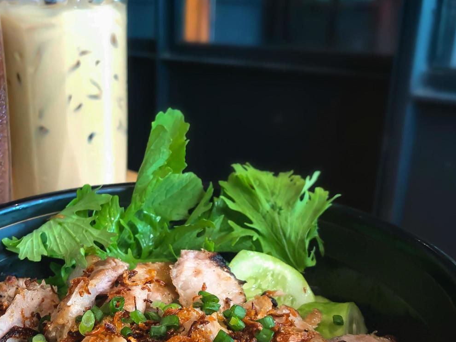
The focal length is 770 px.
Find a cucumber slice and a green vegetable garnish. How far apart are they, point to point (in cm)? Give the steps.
Cucumber slice: pixel (270, 278), depth ≈ 22.4 cm
Green vegetable garnish: pixel (181, 217), depth ≈ 23.7 cm
Gap across the image ≈ 3.1 cm
Depth gap = 23.7 - 22.4 = 1.3 cm
Distance = √(gap across the image² + depth gap²) = √(3.1² + 1.3²) = 3.4 cm
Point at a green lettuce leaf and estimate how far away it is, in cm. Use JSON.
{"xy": [278, 211], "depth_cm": 23.8}
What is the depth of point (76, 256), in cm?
21.7
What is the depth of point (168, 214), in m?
0.237
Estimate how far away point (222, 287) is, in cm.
20.8
